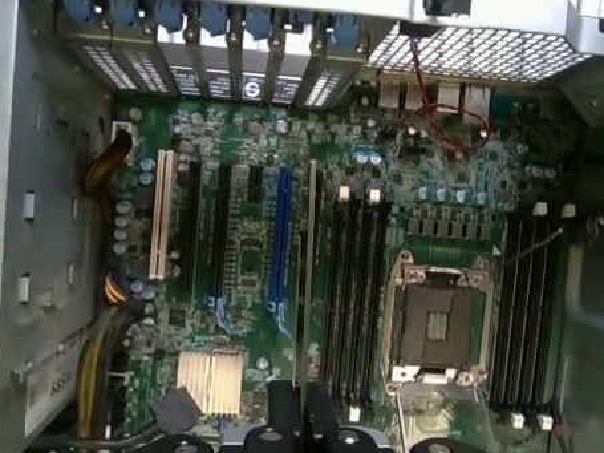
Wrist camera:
farther from viewpoint the point at x=347, y=334 vs the point at x=462, y=48 = the point at x=347, y=334
the point at x=323, y=263 z-depth = 370 mm
camera distance the point at x=470, y=332 minus the point at x=60, y=213 = 111 mm
depth reading for the point at x=36, y=72 = 227 mm
distance from camera to the point at x=548, y=85 = 353 mm
